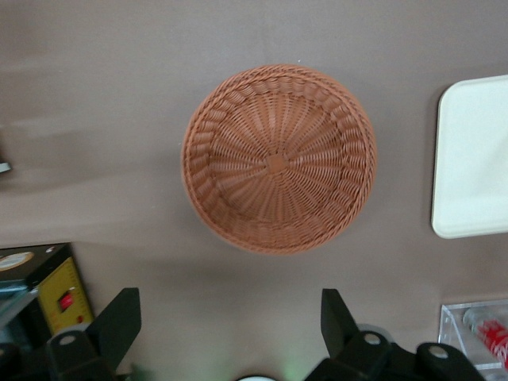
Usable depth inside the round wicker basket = 4.7 cm
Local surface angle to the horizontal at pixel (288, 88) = 61 deg
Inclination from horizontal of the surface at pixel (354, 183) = 61 deg
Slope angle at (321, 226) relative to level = 53 deg
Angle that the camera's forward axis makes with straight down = 18 deg
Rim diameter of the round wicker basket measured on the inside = 27.4 cm
